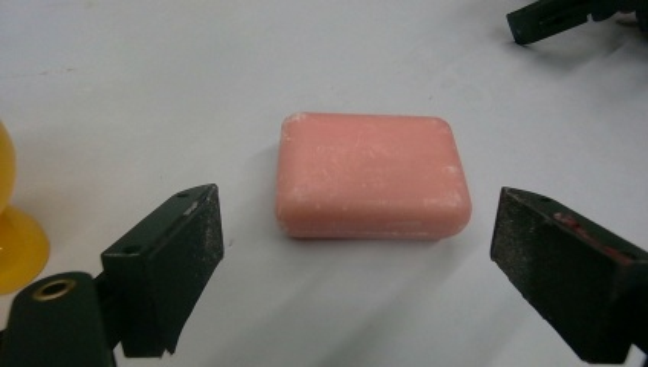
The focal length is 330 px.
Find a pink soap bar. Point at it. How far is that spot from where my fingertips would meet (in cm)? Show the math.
Where the fingertips would meet: pixel (352, 205), depth ≈ 11.4 cm
Pink soap bar: pixel (372, 179), depth ≈ 12.7 cm
Ahead = object depth − fingertip depth = 12.7 − 11.4 = 1.3 cm
Right of the fingertips ≈ 0.9 cm
Down from the fingertips ≈ -0.9 cm
Distance = √(ahead² + right² + down²) = √(1.3² + 0.9² + (-0.9)²) = 1.8 cm
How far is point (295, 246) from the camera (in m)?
0.14
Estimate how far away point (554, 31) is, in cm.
20.9
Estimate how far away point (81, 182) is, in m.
0.15
